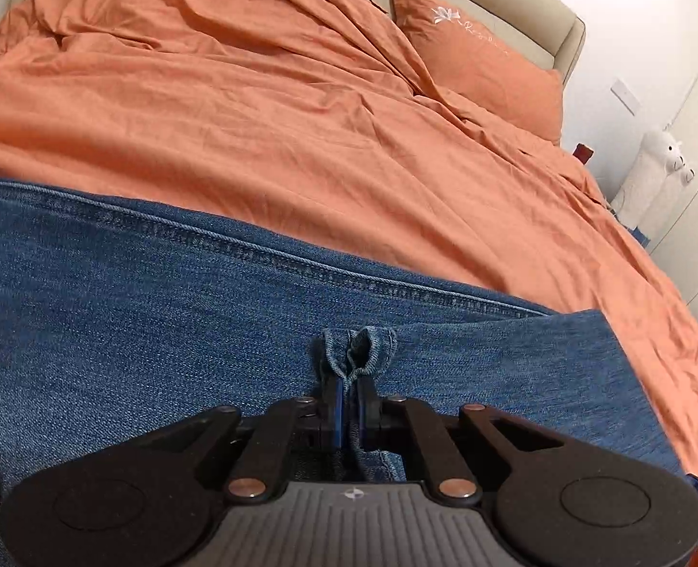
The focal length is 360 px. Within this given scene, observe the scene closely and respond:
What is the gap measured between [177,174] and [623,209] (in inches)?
72.81

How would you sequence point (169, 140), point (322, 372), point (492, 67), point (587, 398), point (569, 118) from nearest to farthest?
point (322, 372), point (587, 398), point (169, 140), point (492, 67), point (569, 118)

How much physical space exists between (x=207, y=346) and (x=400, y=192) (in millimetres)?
241

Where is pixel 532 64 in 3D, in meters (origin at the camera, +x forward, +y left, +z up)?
(0.904, -0.605, 0.735)

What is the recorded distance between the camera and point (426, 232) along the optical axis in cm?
29.9

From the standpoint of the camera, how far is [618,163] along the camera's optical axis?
159.4 centimetres

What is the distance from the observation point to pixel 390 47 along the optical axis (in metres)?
0.634

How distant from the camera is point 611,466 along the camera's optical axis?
54mm

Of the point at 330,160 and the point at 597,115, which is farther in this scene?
the point at 597,115

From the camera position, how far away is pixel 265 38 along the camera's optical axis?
51.9 centimetres

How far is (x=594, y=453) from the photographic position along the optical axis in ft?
0.195

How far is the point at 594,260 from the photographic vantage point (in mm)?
440

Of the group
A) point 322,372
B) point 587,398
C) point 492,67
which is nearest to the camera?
point 322,372

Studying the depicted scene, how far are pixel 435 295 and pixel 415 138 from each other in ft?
1.022

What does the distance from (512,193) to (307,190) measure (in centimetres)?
34.1

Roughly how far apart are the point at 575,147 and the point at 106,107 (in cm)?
188.0

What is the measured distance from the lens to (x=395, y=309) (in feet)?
0.652

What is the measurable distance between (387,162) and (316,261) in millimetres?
213

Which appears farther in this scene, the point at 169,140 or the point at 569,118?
the point at 569,118

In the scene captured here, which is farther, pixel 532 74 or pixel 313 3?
pixel 532 74

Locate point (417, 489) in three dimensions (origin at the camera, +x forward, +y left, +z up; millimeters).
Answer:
(59, -13, -39)

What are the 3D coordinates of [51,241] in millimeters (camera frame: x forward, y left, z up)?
(142, 160, 24)

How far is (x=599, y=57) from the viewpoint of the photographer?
1.100m
